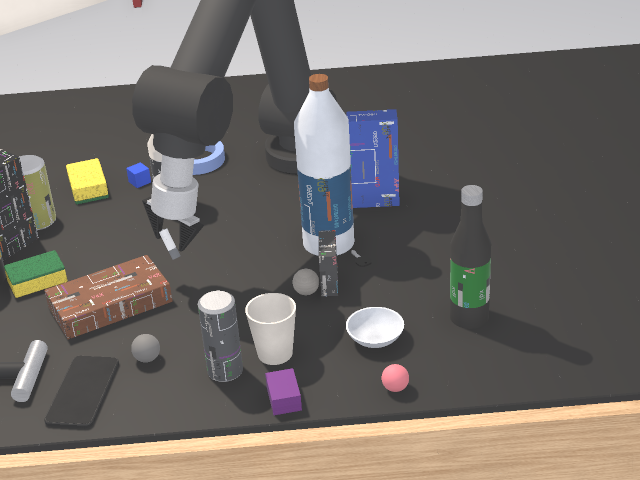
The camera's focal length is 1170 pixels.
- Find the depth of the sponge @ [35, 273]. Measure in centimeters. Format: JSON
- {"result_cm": 192}
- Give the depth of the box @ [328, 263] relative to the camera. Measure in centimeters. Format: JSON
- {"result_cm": 184}
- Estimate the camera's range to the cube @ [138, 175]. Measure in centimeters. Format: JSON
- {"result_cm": 217}
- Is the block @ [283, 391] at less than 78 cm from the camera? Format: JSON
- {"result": false}
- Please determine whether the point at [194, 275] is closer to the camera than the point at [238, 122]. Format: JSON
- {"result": true}
